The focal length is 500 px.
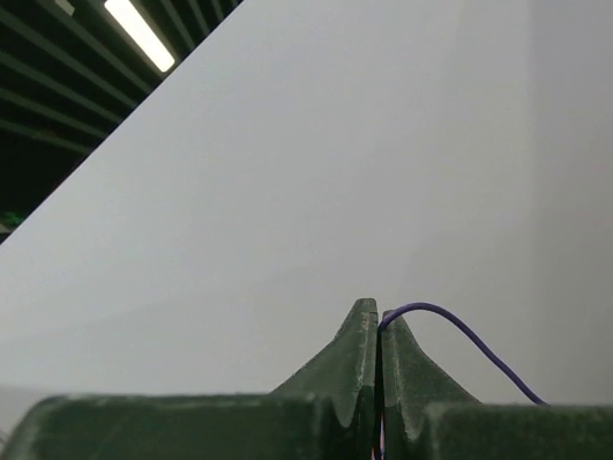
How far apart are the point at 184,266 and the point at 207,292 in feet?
0.153

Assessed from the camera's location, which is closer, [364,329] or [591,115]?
[364,329]

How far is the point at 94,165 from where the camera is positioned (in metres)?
0.691

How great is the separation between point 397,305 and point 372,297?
0.040 metres

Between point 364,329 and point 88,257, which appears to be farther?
point 88,257

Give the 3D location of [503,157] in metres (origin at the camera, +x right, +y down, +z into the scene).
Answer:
(0.292, -0.107, 0.708)

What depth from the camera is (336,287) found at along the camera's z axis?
707 millimetres

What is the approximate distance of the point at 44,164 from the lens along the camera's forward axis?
3095 millimetres

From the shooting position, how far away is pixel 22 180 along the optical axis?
3.042 metres

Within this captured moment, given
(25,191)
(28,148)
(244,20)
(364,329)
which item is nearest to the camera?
(364,329)

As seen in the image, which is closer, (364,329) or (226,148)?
(364,329)

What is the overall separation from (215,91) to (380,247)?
305 millimetres

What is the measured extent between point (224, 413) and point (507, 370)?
0.768m

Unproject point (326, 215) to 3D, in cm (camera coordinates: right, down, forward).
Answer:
(3.0, -2.0, 70.3)

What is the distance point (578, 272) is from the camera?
0.717 metres

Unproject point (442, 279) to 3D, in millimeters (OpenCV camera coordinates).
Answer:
(201, 72, 711)

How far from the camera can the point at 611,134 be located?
71.1cm

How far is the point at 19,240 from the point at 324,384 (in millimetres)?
706

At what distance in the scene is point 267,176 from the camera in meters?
0.699

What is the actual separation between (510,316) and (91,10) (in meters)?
2.566

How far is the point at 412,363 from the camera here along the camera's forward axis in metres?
0.094

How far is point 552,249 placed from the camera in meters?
0.715

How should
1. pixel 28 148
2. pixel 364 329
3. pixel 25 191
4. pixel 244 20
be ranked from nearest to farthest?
pixel 364 329, pixel 244 20, pixel 28 148, pixel 25 191
